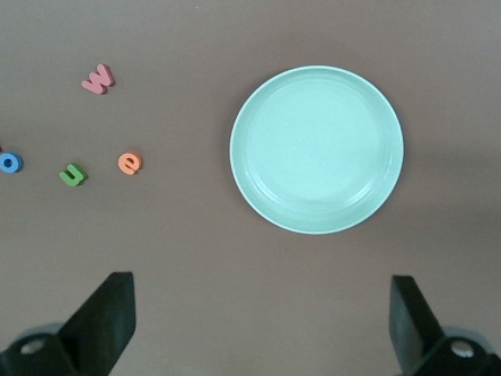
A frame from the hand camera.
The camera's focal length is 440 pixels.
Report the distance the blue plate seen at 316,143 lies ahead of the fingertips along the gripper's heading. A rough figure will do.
36cm
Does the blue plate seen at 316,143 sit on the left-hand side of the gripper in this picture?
no
